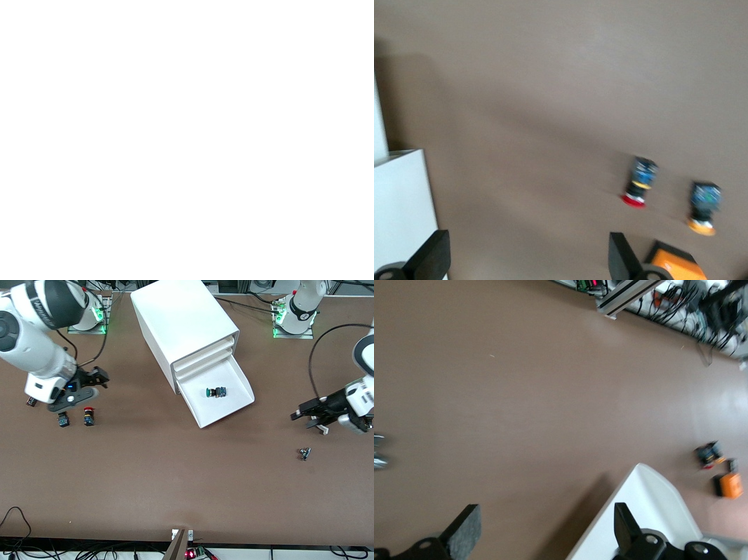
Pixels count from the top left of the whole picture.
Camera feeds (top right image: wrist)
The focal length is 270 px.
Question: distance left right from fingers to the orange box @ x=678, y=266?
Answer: 21.8 centimetres to the right

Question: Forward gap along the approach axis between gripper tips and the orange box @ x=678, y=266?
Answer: 24.5 centimetres

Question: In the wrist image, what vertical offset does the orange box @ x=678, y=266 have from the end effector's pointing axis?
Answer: 17.1 centimetres down

